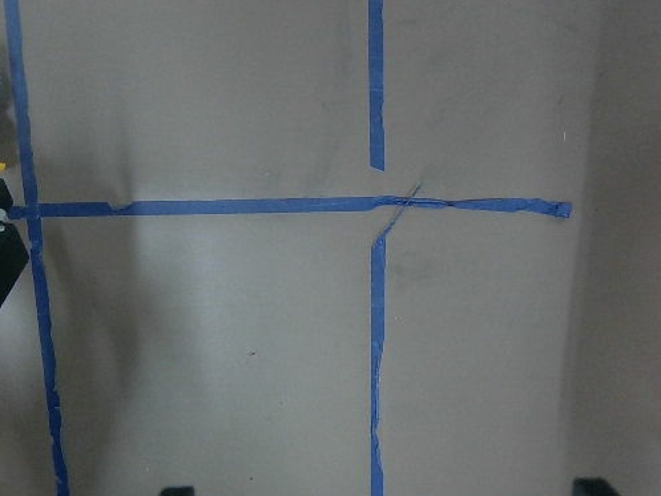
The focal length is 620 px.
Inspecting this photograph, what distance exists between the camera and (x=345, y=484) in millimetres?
461

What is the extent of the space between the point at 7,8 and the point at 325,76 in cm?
21.7

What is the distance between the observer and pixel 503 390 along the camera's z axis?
1.472ft

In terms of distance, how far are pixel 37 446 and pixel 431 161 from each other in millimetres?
359

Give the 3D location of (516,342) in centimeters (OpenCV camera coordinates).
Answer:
(13.5, 6.8, 44.4)

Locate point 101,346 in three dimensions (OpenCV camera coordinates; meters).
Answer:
(-0.167, 0.072, 0.449)

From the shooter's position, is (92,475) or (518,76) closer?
(518,76)

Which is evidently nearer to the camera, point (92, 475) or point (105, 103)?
point (105, 103)

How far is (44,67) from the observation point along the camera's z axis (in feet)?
1.391

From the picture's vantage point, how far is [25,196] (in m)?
0.436

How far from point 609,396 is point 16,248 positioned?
0.419 metres

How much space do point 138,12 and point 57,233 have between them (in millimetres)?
161

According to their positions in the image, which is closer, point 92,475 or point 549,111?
point 549,111

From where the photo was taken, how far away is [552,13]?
1.352 feet

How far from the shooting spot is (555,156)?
0.425 meters

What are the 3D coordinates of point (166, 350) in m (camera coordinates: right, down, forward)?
(-0.119, 0.075, 0.449)

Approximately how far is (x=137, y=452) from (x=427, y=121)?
0.322m

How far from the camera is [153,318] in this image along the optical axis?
1.462 feet

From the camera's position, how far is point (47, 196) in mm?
435

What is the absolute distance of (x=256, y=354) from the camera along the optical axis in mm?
448

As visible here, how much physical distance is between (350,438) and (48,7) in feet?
1.200
